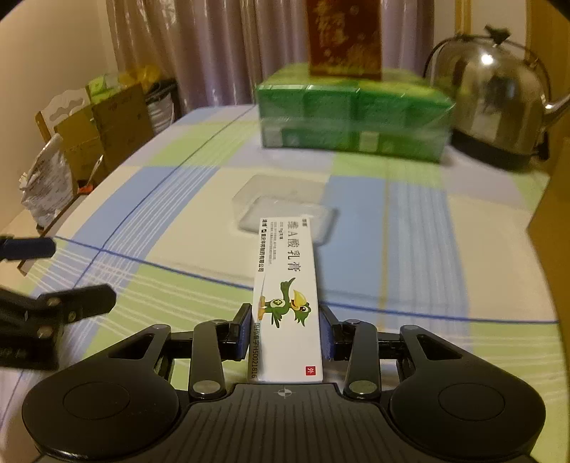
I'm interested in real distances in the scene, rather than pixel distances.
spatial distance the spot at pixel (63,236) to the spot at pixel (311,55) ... 0.421 metres
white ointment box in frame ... yes
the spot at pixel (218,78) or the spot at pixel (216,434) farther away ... the spot at pixel (218,78)
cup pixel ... not in this picture
